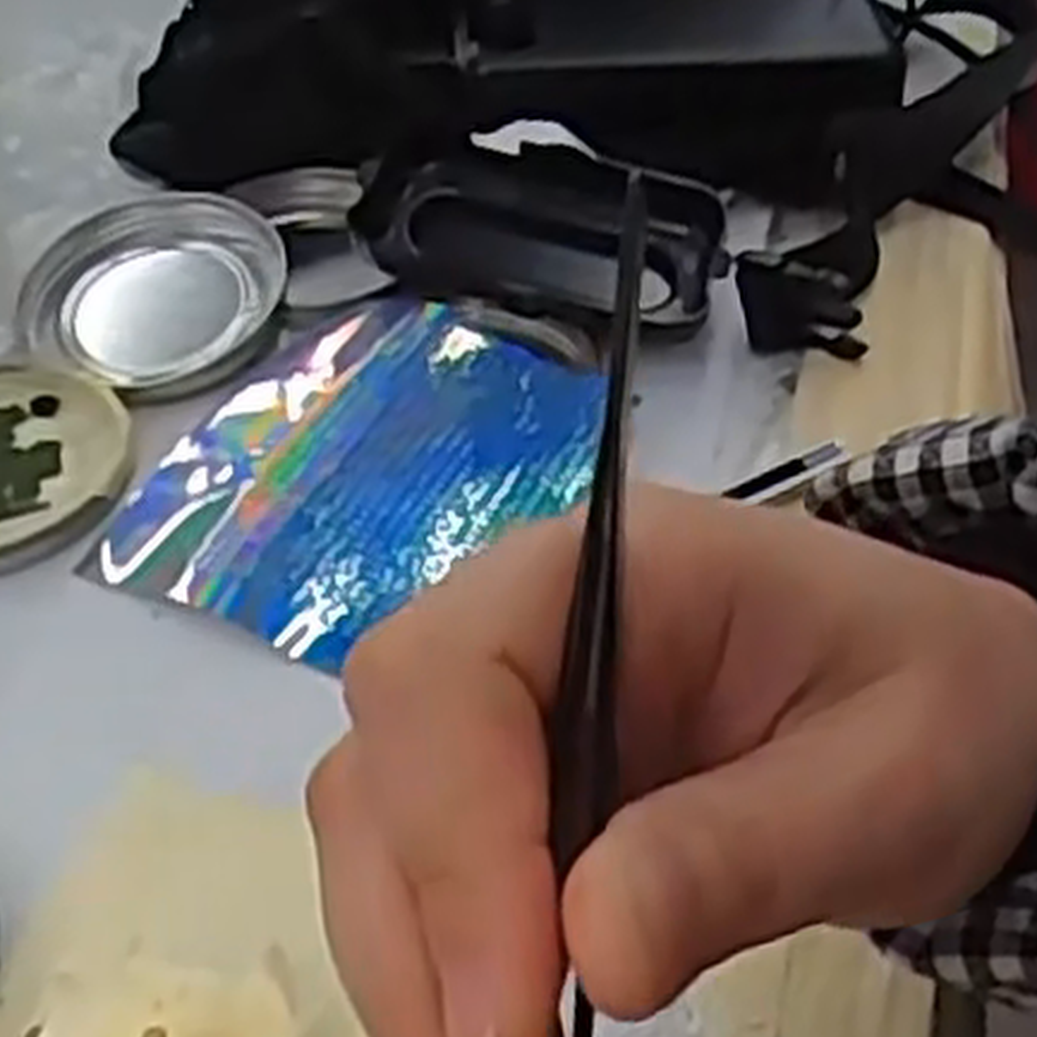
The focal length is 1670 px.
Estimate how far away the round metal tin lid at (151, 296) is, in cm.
50.8
